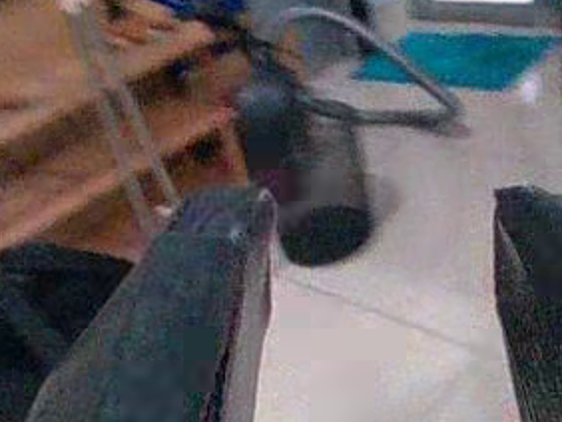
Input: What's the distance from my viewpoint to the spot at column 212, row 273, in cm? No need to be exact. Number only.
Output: 7
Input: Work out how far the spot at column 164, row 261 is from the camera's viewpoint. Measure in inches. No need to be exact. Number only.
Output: 3
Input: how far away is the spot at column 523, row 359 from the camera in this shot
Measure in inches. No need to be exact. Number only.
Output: 4
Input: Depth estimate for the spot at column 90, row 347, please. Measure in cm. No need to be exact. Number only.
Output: 7
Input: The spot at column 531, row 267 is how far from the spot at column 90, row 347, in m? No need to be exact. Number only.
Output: 0.04
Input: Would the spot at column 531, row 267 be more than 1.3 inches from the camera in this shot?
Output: Yes.
